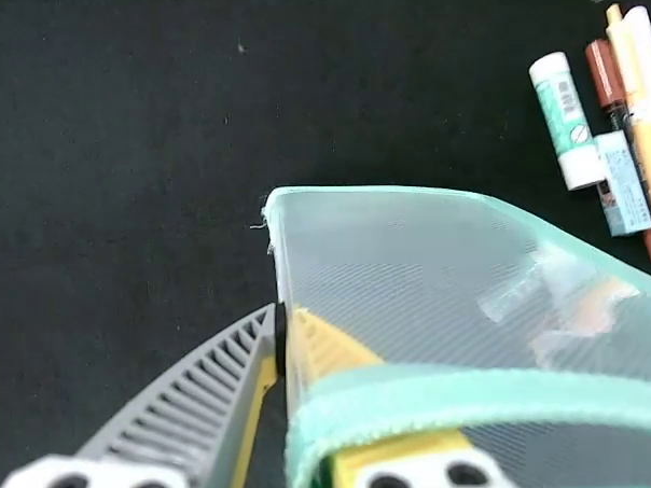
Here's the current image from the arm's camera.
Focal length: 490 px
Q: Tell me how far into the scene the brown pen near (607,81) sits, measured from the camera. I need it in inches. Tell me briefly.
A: It's 11.7 inches away.
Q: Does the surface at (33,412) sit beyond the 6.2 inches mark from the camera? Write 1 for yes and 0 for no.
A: 1
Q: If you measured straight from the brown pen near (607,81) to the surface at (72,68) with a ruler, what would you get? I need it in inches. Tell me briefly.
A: Roughly 13.4 inches.
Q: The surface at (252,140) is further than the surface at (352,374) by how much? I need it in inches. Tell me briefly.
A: About 8.6 inches.
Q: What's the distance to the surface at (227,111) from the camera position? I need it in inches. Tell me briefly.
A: Maybe 12.5 inches.
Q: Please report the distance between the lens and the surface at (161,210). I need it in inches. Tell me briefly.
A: Close to 12.3 inches.
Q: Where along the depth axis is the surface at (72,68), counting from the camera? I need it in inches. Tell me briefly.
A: 12.9 inches, roughly.
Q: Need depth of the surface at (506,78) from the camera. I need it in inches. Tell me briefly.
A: Maybe 12.4 inches.
